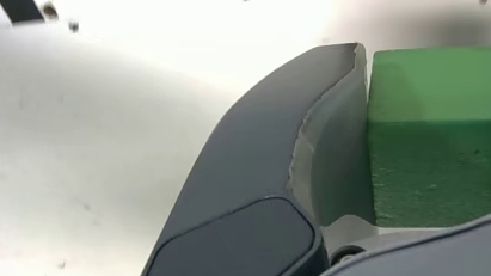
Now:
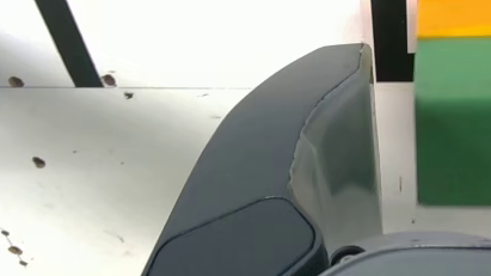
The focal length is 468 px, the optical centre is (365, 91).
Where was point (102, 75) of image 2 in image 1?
[41, 6]
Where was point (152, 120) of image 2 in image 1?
[103, 55]
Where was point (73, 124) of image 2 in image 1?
[16, 73]
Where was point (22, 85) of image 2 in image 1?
out of view
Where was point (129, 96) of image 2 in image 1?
[74, 28]
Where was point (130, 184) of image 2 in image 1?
[89, 138]
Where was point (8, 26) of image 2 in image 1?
out of view
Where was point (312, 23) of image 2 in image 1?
out of view
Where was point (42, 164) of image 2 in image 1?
out of view
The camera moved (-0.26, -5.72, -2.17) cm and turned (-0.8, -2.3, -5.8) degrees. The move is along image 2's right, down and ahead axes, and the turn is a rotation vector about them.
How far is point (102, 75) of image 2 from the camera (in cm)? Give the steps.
Match in image 1: (41, 6)
Lens distortion: small
Corrected for the turn = (41, 6) rotated by (0.8, 2.3, 5.8) degrees = (77, -29)
Shift in y = -29 - 75 = -104 px
Pixels from centre = -29 - 91 = -120 px
Depth = (focal length * move down - pixels from centre * move ahead) / shift = (468 * (-5.72) - (-120) * (-2.17)) / (-104) = (-2676.96 - 260.4) / (-104) = -2937.36 / (-104) = 28.2 cm
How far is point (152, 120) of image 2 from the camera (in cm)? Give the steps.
Match in image 1: (103, 55)
Lens distortion: small
Corrected for the turn = (103, 55) rotated by (0.8, 2.3, 5.8) degrees = (132, 24)
Shift in y = 24 - 120 = -96 px
Pixels from centre = 24 - 91 = -67 px
Depth = (focal length * move down - pixels from centre * move ahead) / shift = (468 * (-5.72) - (-67) * (-2.17)) / (-96) = (-2676.96 - 145.39) / (-96) = -2822.35 / (-96) = 29.4 cm
